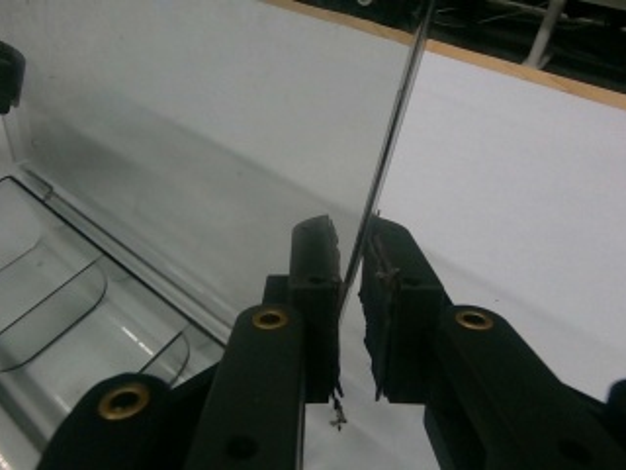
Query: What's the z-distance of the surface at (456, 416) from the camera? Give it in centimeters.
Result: The surface at (456, 416) sits about 6.9 cm away.
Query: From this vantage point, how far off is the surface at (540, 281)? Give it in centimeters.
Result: Approximately 21.6 cm.
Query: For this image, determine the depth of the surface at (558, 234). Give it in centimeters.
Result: Somewhere near 23.6 cm.
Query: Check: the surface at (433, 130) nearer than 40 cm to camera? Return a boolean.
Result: True
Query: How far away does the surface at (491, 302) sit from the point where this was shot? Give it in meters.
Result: Around 0.208 m.
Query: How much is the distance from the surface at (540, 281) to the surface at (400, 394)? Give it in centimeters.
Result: I'd say 16.5 cm.
